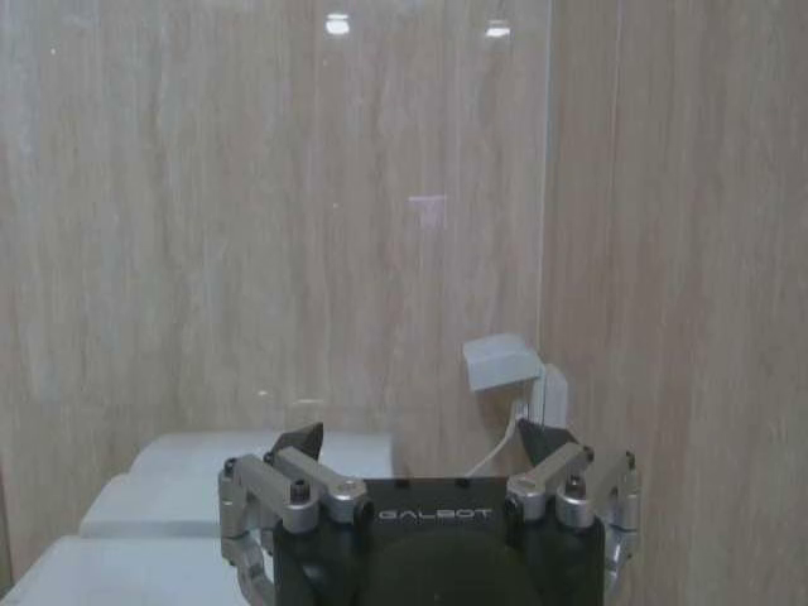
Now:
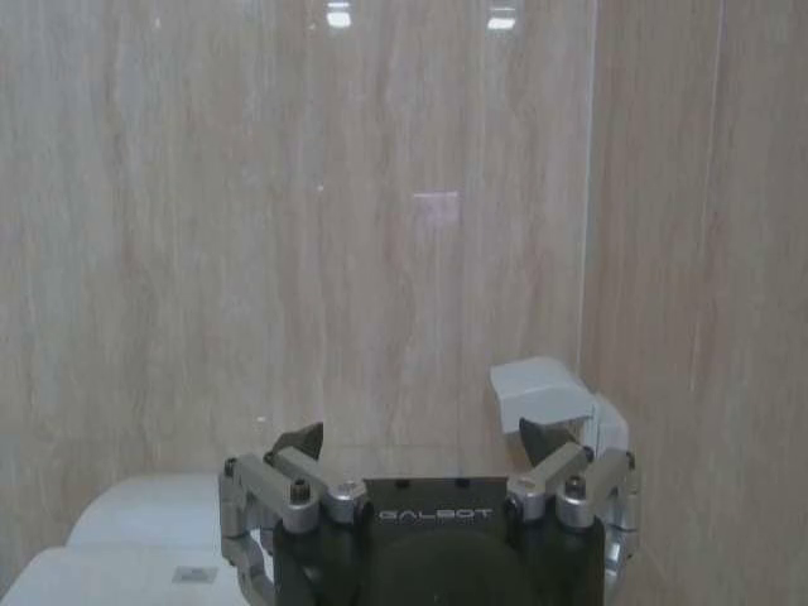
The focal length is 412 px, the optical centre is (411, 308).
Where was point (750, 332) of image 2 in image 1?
[632, 303]
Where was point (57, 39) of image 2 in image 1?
[111, 76]
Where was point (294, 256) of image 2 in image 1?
[304, 253]
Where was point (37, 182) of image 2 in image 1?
[92, 192]
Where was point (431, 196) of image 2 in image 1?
[416, 203]
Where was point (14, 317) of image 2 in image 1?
[72, 303]
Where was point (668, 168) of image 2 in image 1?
[592, 184]
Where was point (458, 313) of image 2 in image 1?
[439, 299]
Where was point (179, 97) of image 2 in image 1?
[210, 122]
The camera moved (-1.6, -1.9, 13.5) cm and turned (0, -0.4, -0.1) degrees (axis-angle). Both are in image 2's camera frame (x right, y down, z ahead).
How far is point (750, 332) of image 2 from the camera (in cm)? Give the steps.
In image 1: (632, 303)
Lens distortion: small
With the camera's turn undone = (632, 303) rotated by (0, 0.4, 0.1) degrees = (636, 303)
Disparity in x = 636 - 750 = -114 px
Pixels from centre = 636 - 411 = 225 px
Depth = (focal length * move right - pixels from centre * move ahead) / disparity = (412 * (-1.6) - 225 * 13.5) / (-114) = (-659.2 - 3037.5) / (-114) = -3696.7 / (-114) = 32.4 cm
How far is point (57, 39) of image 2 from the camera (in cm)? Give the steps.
In image 1: (111, 76)
Lens distortion: small, but non-square pixels can throw off triangulation
Depth ~ 59.4 cm
